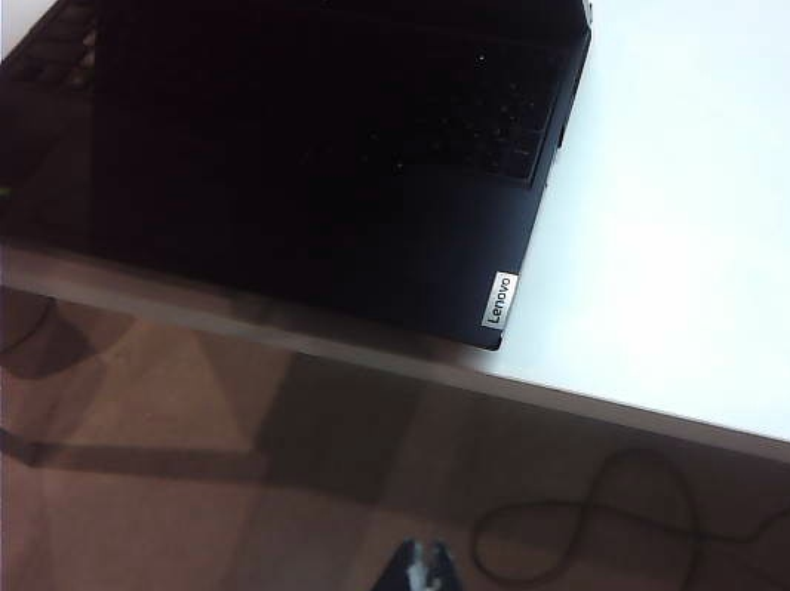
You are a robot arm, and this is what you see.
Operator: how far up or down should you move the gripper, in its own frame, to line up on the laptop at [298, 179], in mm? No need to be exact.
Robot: 65 down
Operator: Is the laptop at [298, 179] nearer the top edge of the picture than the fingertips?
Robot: yes
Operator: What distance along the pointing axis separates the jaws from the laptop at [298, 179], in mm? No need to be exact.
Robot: 281
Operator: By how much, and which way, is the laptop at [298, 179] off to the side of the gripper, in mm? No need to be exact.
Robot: 98 to the left
